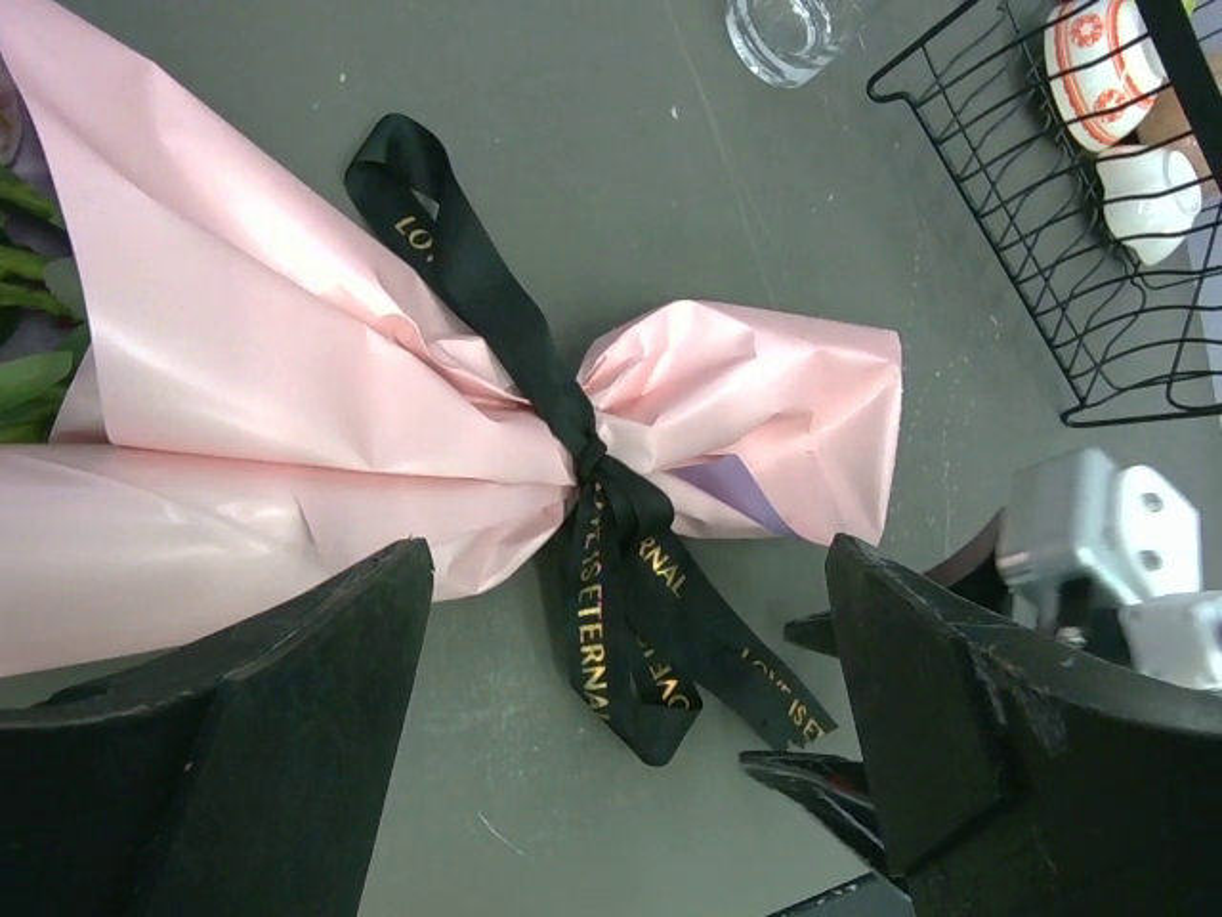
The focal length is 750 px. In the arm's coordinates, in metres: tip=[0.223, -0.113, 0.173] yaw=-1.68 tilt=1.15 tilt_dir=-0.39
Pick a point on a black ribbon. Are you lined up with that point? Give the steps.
Black ribbon: at (652, 631)
Going straight down, the gripper lands at: (446, 580)
Offset right in the picture ≈ 0.108 m
Offset up in the picture ≈ -0.018 m
Picture right, in the arm's axes = (cos(yaw), sin(yaw)) = (cos(-1.68), sin(-1.68)) = (-0.109, -0.994)
Picture up, in the arm's axes = (-sin(yaw), cos(yaw)) = (0.994, -0.109)
Move = offset right * picture right + offset up * picture up = 0.108 * (-0.109, -0.994) + (-0.018) * (0.994, -0.109) = (-0.030, -0.105) m
Target = tip + move = (0.223, -0.113) + (-0.030, -0.105) = (0.193, -0.218) m
Distance to move = sqrt((-0.030)^2 + (-0.105)^2) = 0.109 m
Lined up (within 0.02 m)? 0.109 >= 0.02, so no
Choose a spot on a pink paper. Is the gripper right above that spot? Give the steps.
Pink paper: at (281, 411)
Going straight down, the gripper lands at: (446, 580)
Offset right in the picture ≈ -0.058 m
Offset up in the picture ≈ 0.044 m
Picture right, in the arm's axes = (cos(yaw), sin(yaw)) = (cos(-1.68), sin(-1.68)) = (-0.109, -0.994)
Picture up, in the arm's axes = (-sin(yaw), cos(yaw)) = (0.994, -0.109)
Move = offset right * picture right + offset up * picture up = -0.058 * (-0.109, -0.994) + 0.044 * (0.994, -0.109) = (0.050, 0.053) m
Target = tip + move = (0.223, -0.113) + (0.050, 0.053) = (0.273, -0.060) m
Distance to move = sqrt(0.050^2 + 0.053^2) = 0.073 m
Lined up (within 0.02 m)? 0.073 >= 0.02, so no
